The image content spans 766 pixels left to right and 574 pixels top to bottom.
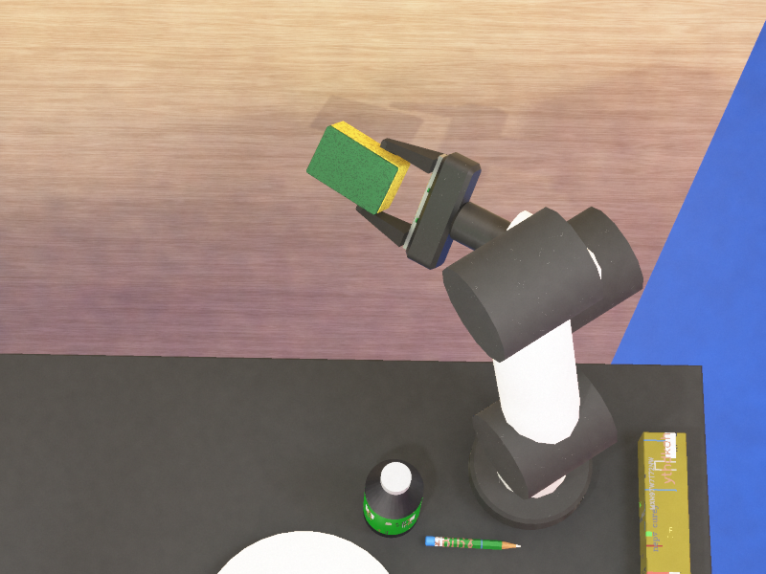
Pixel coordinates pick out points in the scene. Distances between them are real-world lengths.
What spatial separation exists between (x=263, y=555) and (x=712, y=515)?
1.095m

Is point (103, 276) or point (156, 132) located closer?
point (156, 132)

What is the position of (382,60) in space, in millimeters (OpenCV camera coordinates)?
(0, -227, 2053)

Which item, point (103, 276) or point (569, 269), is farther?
point (103, 276)

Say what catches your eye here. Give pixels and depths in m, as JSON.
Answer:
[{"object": "bottle", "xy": [393, 497], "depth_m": 2.022}]

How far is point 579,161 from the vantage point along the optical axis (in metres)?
2.288

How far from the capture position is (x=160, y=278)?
8.732 feet

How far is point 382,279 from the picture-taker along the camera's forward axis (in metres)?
2.658

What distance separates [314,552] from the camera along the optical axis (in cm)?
211.0

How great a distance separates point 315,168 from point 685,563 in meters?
0.552

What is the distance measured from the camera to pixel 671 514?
6.905ft

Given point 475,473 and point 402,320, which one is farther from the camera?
point 402,320

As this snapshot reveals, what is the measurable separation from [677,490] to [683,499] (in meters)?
0.011

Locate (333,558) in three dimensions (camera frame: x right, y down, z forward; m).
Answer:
(-0.051, 0.280, 2.109)

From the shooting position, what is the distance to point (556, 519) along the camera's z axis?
2.113 m

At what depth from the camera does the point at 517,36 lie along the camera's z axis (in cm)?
200.1

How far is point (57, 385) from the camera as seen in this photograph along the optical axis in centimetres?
217.5

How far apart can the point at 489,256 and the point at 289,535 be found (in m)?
0.483
